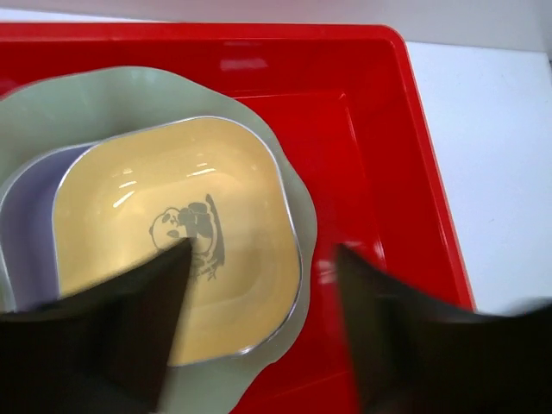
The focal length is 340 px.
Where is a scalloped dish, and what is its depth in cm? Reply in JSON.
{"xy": [130, 96], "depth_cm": 21.9}
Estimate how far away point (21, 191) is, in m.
0.200
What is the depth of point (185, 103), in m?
0.227
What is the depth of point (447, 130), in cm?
36.7
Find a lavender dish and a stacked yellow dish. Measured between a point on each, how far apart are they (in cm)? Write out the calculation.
Lavender dish: pixel (26, 234), depth ~ 20.3 cm
Stacked yellow dish: pixel (234, 185), depth ~ 21.9 cm
Difference in the image plane ~ 12.8 cm
Depth difference = 21.9 - 20.3 = 1.6 cm
Straight-line distance = sqrt(difference in the image plane**2 + depth difference**2) = sqrt(12.8**2 + 1.6**2) = 12.9 cm
